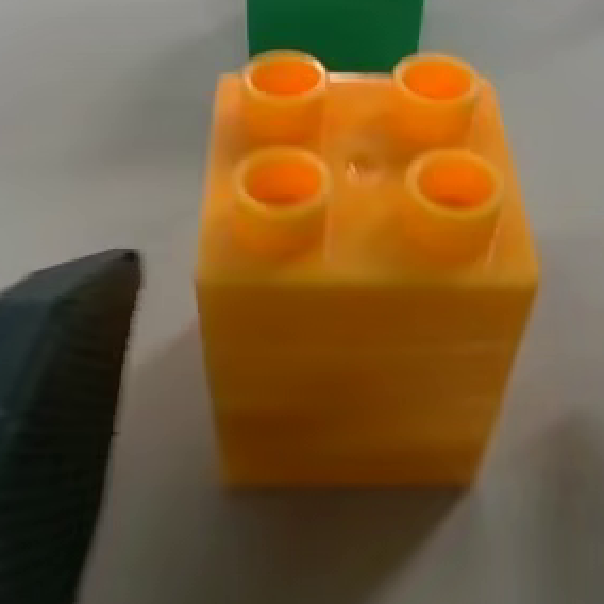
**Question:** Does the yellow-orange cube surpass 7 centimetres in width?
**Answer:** nope

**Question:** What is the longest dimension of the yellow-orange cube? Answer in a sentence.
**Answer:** That's around 4.9 centimetres.

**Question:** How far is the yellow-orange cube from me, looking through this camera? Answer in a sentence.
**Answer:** It's about 8.0 centimetres away.

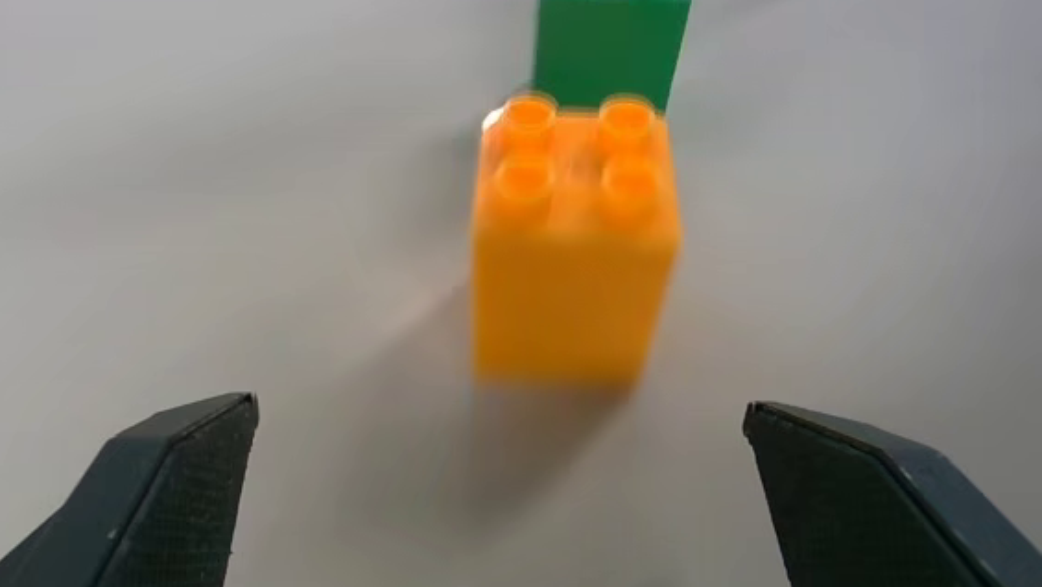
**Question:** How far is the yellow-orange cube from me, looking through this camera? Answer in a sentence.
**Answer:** It's about 11.3 centimetres away.

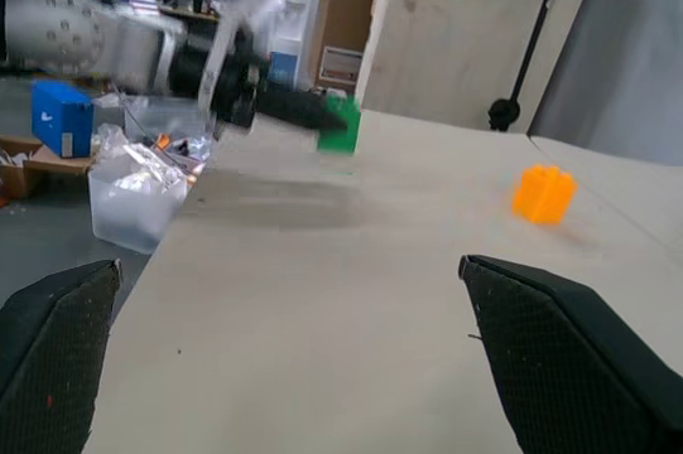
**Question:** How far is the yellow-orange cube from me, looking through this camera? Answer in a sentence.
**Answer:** It's about 42.2 centimetres away.

